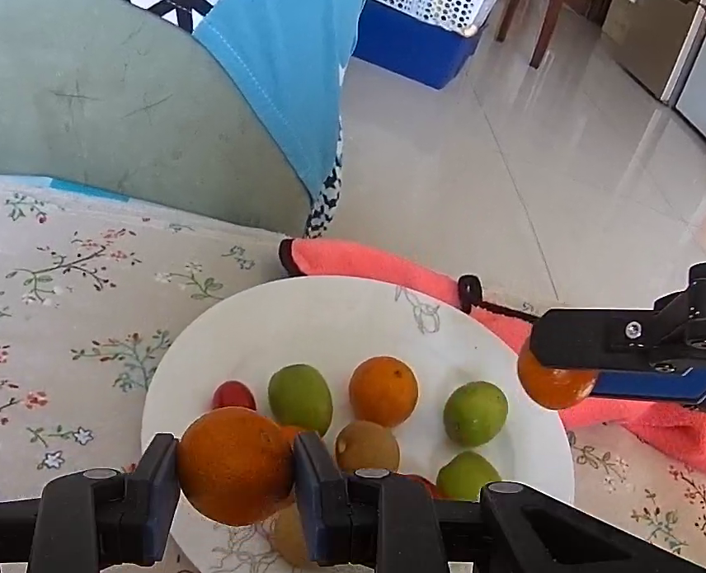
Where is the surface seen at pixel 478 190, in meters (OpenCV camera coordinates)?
(0.280, -0.208, 1.330)

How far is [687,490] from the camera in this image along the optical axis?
1.111ft

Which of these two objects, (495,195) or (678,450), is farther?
(495,195)

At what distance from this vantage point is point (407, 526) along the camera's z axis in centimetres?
8.7

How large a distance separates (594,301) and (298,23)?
0.96 metres

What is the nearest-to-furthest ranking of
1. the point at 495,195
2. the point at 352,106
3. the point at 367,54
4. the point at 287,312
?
1. the point at 287,312
2. the point at 495,195
3. the point at 352,106
4. the point at 367,54

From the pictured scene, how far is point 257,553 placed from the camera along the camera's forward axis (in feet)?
0.74

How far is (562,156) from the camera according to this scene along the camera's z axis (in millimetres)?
1684

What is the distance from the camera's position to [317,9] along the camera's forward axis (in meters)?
0.34

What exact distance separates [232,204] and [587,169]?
149.7 cm

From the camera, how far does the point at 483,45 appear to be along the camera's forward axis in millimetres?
2420

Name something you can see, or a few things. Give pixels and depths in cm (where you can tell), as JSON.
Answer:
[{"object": "small red tomato", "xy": [234, 394]}, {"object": "brown kiwi", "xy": [367, 446], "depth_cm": 26.1}, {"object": "white plate", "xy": [415, 310], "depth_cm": 35.4}]

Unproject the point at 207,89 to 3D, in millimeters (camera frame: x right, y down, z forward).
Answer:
(-88, -124, 366)

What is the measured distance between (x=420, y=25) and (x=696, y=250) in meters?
1.01

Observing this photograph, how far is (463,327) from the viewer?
0.35 metres

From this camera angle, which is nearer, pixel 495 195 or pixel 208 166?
pixel 208 166

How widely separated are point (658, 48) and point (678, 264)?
2.02 meters

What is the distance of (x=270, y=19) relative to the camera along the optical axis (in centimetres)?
34.0
